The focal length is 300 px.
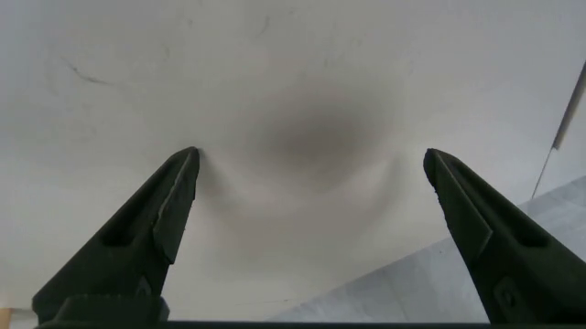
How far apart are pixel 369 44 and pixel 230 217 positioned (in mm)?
129

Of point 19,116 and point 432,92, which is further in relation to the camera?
point 432,92

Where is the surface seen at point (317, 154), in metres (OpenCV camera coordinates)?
(0.015, -0.005, 0.170)

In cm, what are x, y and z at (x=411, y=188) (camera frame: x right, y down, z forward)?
(10.3, 2.1, 25.4)

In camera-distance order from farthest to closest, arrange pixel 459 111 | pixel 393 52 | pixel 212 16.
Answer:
pixel 459 111 > pixel 393 52 > pixel 212 16

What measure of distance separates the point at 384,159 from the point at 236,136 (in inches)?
4.30

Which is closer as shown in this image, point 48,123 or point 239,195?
point 48,123

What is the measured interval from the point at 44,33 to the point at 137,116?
3.7 centimetres

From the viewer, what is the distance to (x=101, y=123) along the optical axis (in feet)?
0.36

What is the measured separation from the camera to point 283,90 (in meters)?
0.12

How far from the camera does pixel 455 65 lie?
15.0cm

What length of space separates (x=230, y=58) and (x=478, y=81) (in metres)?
0.14

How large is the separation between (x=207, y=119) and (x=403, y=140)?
125mm

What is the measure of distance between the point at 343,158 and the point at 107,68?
129 millimetres

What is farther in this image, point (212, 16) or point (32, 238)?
point (32, 238)

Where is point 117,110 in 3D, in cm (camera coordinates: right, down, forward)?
(-6.2, -1.9, 10.7)

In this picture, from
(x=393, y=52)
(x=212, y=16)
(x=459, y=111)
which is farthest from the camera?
(x=459, y=111)

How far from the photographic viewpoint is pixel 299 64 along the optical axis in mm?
117

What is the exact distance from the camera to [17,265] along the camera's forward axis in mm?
155

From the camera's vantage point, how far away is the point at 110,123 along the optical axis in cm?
10.9

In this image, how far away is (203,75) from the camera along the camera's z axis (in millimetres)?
106

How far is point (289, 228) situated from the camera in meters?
0.23

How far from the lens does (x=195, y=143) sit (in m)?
0.13
